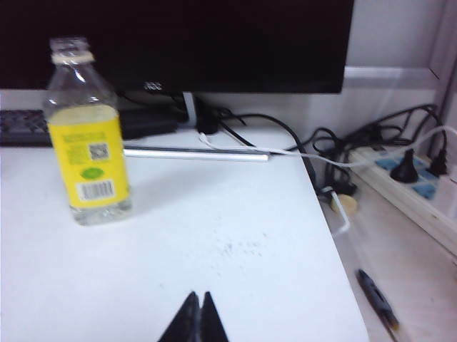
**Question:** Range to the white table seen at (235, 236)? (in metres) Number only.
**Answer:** 0.308

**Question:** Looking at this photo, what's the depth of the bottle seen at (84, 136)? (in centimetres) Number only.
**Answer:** 28.2

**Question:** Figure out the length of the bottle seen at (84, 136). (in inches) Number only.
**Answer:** 6.6

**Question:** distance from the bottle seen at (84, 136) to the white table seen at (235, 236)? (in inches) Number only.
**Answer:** 6.4

